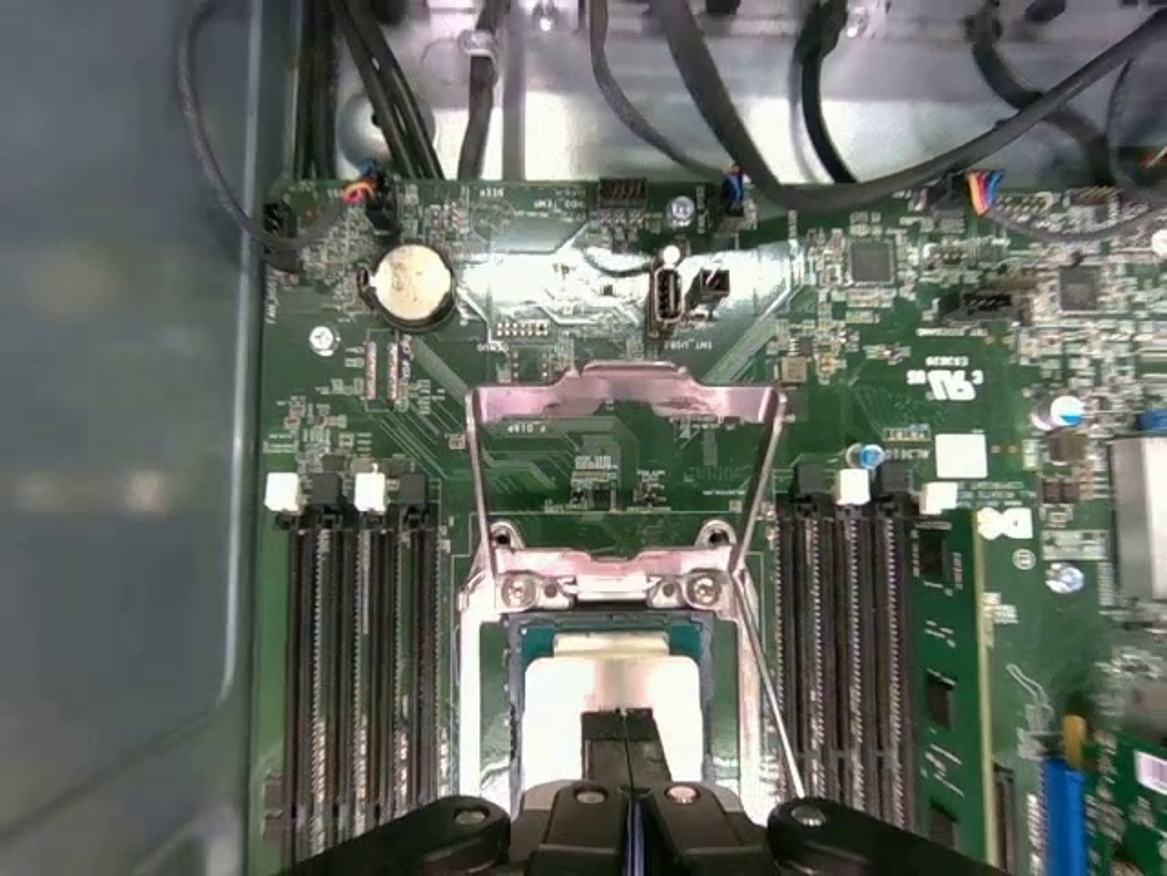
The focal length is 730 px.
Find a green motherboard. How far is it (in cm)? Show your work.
Pixel: (934, 373)
Edge pixels: (258, 526), (1115, 528)
Span in the image = √((1115 - 258)² + (528 - 526)²) = 857 px
True span ≈ 22.4 cm
Distance from the camera = focal length × true span / span in the image = 730 × 22.4 / 857 = 19.1 cm
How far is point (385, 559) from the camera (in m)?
0.18
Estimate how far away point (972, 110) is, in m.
0.21
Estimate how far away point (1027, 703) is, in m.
0.19
